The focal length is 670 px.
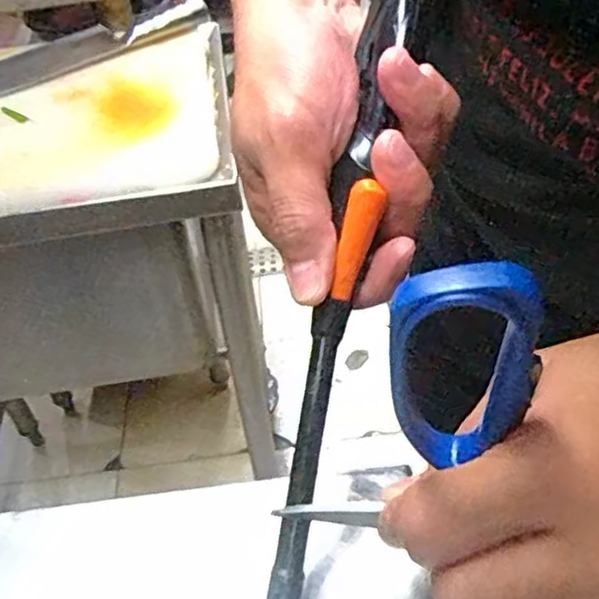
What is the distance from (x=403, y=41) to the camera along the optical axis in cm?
25.5

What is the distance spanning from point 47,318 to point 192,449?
2.117 feet

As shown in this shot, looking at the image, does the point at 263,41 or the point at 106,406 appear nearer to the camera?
the point at 263,41

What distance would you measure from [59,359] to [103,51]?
0.374 m

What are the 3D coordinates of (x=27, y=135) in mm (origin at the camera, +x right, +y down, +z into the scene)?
(-287, -172, 722)

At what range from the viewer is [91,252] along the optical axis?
0.710m

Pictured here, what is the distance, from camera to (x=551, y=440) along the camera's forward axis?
0.172 metres

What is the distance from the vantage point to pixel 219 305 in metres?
0.776

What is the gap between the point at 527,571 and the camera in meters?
0.172

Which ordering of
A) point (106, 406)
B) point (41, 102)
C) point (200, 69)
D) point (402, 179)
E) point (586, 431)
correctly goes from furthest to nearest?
point (106, 406), point (200, 69), point (41, 102), point (402, 179), point (586, 431)

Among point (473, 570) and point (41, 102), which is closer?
point (473, 570)

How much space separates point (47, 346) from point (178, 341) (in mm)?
152

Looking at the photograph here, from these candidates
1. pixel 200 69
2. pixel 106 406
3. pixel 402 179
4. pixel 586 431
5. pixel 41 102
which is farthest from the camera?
pixel 106 406

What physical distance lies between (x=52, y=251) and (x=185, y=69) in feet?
0.975

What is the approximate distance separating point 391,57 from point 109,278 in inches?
22.00

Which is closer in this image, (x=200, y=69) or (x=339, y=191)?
(x=339, y=191)

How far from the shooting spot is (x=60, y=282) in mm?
733

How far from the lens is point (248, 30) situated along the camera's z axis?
0.264 meters

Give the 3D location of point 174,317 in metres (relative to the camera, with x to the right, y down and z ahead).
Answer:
(-0.148, 0.021, 0.802)

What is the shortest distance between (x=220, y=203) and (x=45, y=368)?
0.334 meters

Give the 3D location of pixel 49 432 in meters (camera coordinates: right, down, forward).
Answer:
(-0.550, 0.293, 1.487)

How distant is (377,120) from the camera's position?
256 mm

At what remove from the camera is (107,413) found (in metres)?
1.437
